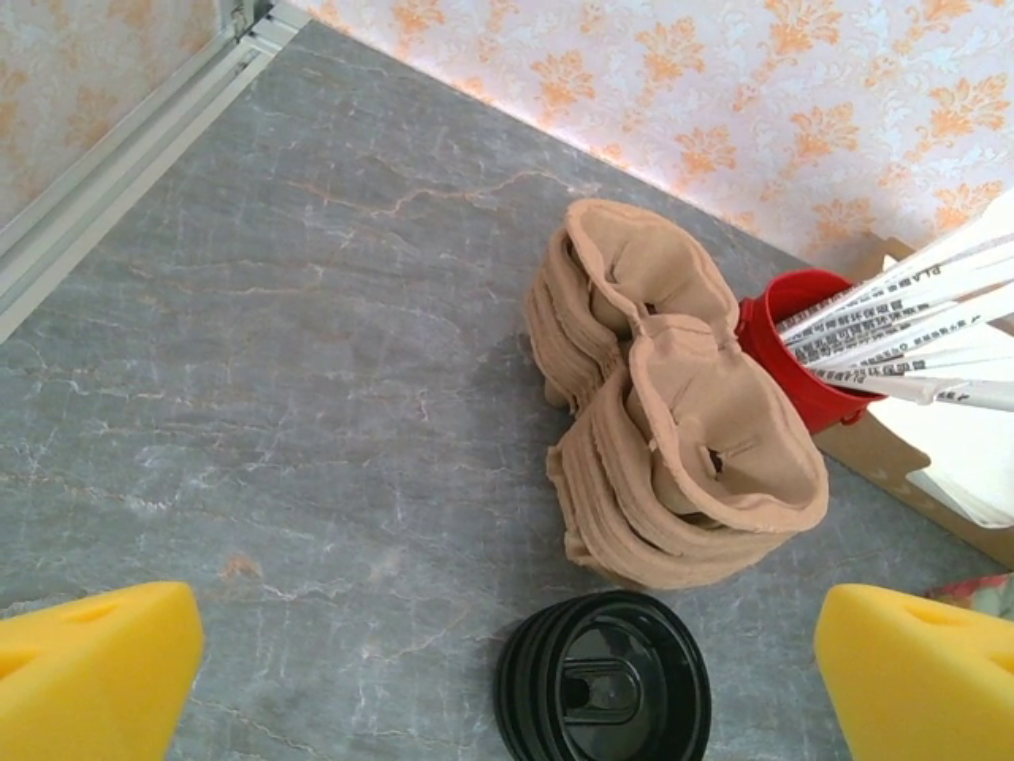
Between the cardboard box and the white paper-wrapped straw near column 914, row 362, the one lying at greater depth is the cardboard box.
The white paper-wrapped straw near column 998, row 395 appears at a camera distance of 0.303 m.
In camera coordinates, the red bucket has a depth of 0.362 m.
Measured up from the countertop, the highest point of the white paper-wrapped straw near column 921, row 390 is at 0.146 m.
